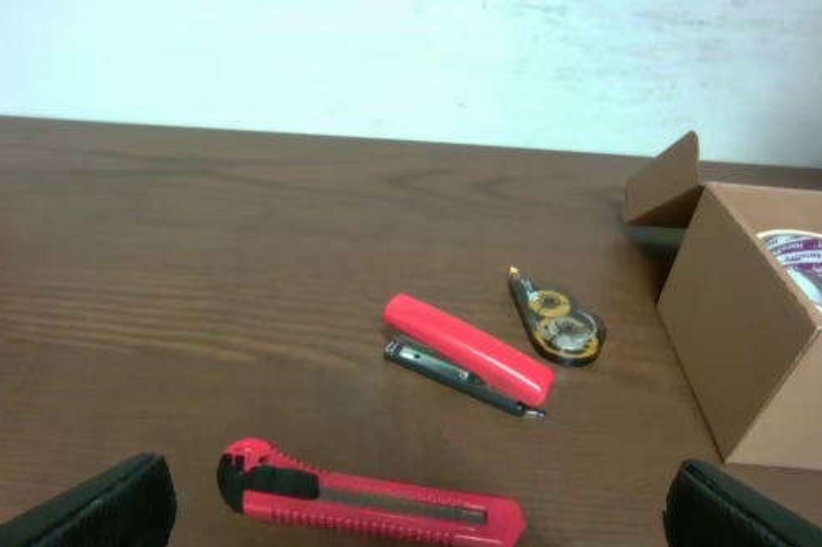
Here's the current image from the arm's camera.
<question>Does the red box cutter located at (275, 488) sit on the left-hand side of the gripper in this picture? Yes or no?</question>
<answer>Yes</answer>
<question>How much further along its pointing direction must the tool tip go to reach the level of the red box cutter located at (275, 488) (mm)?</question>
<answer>Around 112 millimetres</answer>
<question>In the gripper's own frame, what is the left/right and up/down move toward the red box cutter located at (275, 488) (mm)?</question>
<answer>65 millimetres left, 115 millimetres down</answer>
